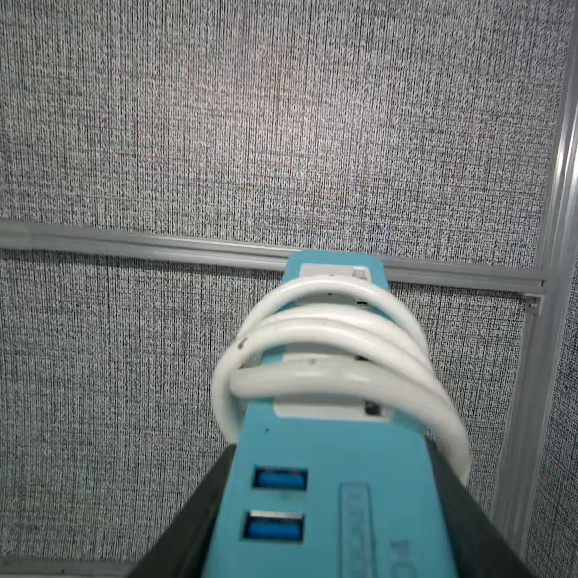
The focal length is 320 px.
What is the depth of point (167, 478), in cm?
48.7
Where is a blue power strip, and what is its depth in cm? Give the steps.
Pixel: (331, 506)
Endpoints: (225, 488), (436, 488)
Size in pixels = 436 - 225 = 211 px
True size ~ 4.8 cm
Depth = focal length * true size / size in pixels = 320 * 4.8 / 211 = 7.3 cm
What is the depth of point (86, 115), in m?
0.436
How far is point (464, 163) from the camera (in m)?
0.449
